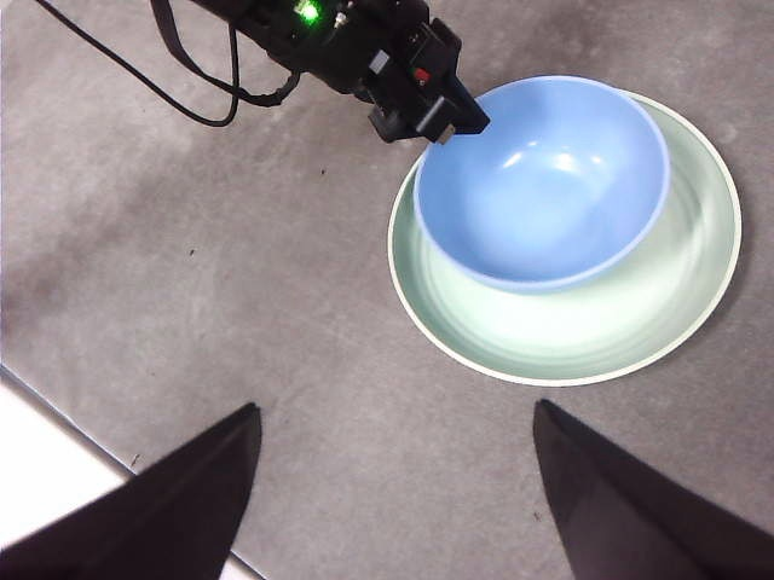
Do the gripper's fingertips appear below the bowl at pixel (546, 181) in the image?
yes
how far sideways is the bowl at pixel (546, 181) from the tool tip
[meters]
0.099 m to the right
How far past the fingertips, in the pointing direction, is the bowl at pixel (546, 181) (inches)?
10.2 in
